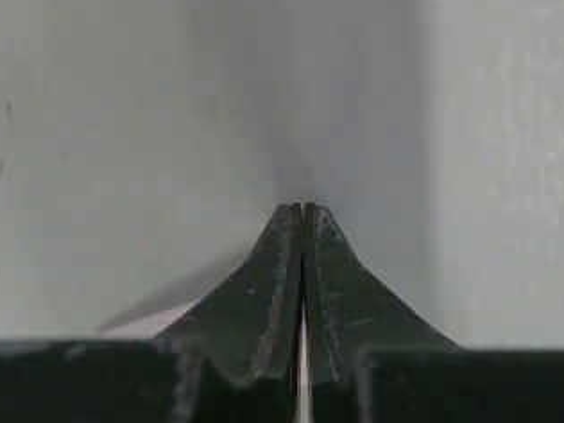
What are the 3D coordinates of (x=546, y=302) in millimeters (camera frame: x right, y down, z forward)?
(57, 19, 150)

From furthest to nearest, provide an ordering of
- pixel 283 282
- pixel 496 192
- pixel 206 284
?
pixel 206 284, pixel 496 192, pixel 283 282

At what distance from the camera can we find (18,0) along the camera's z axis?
15.0 centimetres

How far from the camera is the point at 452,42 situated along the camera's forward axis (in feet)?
0.443

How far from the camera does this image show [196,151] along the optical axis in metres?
0.154

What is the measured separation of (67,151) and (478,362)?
14.1cm

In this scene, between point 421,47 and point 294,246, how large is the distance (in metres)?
0.049

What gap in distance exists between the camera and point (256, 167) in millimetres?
153

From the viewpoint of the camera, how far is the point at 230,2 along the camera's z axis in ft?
0.463

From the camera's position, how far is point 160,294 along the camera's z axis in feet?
0.553

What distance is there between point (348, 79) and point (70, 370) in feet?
0.376

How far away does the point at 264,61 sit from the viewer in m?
0.144

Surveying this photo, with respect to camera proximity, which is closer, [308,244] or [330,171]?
[308,244]

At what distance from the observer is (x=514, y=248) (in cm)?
14.7

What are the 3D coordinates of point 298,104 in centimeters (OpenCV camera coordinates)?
(0.3, -2.2, 14.6)

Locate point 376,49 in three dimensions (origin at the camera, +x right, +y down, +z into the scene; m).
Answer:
(0.019, -0.033, 0.138)

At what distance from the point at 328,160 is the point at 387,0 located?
35mm

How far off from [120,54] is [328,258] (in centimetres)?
7.0

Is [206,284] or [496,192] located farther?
[206,284]

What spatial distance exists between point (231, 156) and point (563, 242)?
0.072 metres

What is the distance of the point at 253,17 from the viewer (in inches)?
5.56

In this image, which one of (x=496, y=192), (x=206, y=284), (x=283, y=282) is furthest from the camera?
(x=206, y=284)

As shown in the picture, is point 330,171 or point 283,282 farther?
point 330,171
